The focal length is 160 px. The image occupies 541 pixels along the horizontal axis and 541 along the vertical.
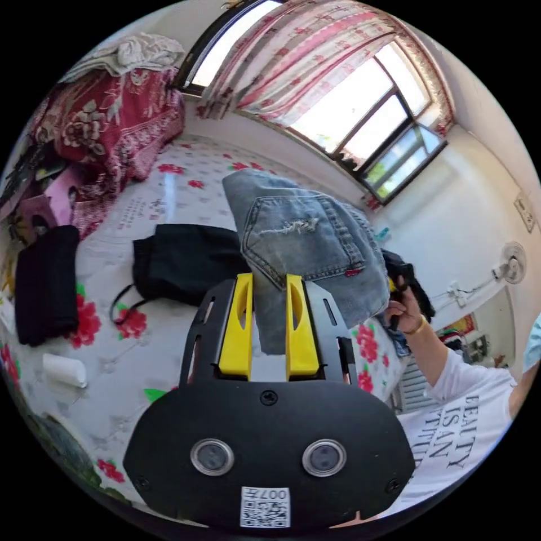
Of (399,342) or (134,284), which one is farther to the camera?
(399,342)

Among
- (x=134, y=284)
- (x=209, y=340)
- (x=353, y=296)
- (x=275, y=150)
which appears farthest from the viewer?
(x=275, y=150)

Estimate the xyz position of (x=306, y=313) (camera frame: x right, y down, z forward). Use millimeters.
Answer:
(19, 22, 86)

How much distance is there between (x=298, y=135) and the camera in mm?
1087

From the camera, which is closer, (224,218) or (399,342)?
(224,218)

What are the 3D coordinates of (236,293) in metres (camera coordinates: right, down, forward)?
(-0.023, 0.012, 0.099)

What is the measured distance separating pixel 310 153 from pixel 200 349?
1.62 metres

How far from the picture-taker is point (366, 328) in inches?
26.38

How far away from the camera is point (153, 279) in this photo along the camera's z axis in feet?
0.90

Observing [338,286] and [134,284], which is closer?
[338,286]

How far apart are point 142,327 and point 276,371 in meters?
0.34

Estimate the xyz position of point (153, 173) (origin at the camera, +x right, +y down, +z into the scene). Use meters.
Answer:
(-0.527, -0.445, 0.493)

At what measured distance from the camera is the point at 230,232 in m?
0.50

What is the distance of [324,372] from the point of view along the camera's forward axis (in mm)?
59

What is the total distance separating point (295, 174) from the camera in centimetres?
132.0

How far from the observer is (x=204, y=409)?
0.04 metres

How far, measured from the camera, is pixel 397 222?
60.30 inches

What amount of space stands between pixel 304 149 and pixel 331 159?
0.33 m

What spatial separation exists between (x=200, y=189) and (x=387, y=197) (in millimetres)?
1881

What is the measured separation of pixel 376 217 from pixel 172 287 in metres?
2.37

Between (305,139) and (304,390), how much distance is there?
1715 mm

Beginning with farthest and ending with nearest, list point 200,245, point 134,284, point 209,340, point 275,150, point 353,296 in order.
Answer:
point 275,150 → point 200,245 → point 134,284 → point 353,296 → point 209,340

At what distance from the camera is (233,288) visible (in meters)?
0.10
